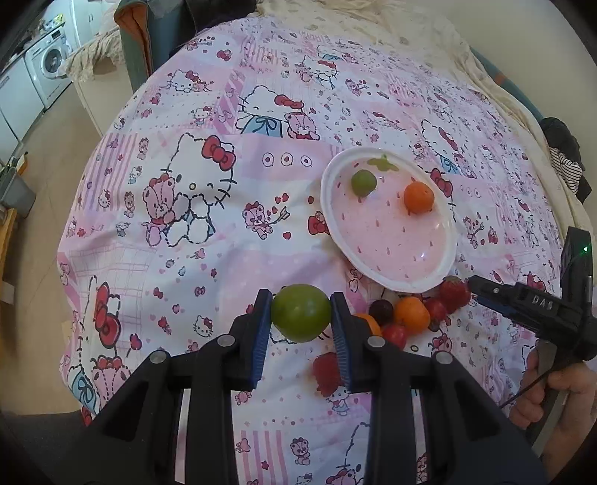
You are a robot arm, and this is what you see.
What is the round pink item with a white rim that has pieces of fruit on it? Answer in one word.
Plate
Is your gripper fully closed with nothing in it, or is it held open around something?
Open around something
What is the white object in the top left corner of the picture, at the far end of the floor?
It is a front-loading washing machine.
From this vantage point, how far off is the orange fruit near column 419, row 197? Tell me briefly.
The depth is 26.5 cm.
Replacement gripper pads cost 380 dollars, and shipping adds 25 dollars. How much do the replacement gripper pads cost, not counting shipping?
380 dollars
